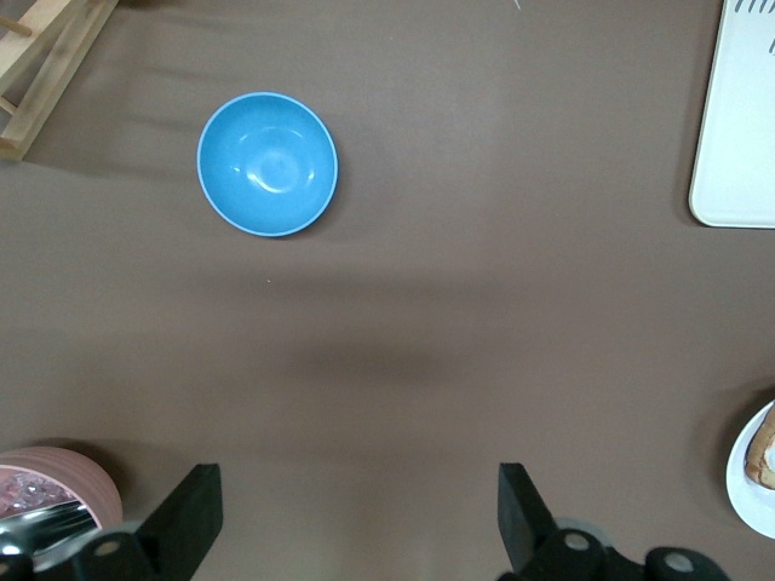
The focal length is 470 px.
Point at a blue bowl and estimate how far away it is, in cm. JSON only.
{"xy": [268, 164], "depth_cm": 49.2}
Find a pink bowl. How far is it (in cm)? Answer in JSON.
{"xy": [61, 478], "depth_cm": 48.6}
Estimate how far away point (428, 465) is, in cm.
58.8
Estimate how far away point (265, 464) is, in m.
0.581
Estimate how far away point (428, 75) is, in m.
0.484
